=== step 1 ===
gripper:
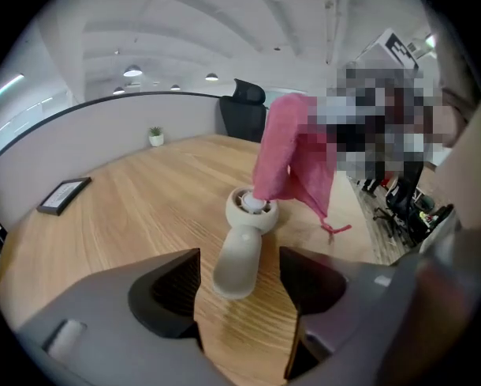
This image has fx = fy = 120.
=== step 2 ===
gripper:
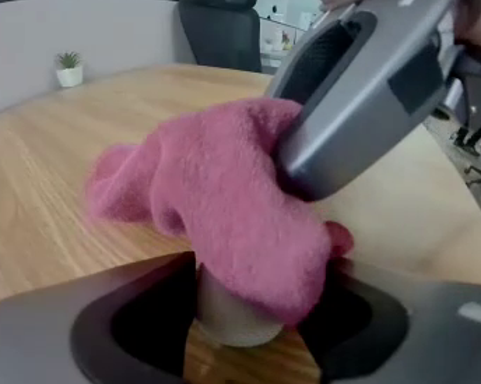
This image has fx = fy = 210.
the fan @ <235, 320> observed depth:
0.064m
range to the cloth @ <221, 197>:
0.075m
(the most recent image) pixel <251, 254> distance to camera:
0.072m
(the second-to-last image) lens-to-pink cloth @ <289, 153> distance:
0.107m
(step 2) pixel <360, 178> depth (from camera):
0.187m
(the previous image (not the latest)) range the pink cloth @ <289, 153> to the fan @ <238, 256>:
0.108m
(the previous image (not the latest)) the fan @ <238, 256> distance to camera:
0.101m
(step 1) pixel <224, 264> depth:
0.095m
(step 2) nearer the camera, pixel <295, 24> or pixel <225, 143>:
pixel <225, 143>
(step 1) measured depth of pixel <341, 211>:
0.215m
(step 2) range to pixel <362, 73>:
0.065m
